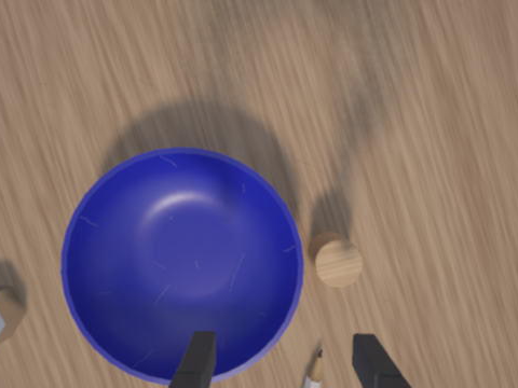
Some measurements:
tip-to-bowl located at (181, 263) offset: 5.8 cm to the left; 1.9 cm up; 6.1 cm forward
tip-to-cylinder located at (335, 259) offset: 3.0 cm to the right; 2.7 cm up; 3.9 cm forward
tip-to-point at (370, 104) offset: 5.7 cm to the right; 11.6 cm up; 6.9 cm forward
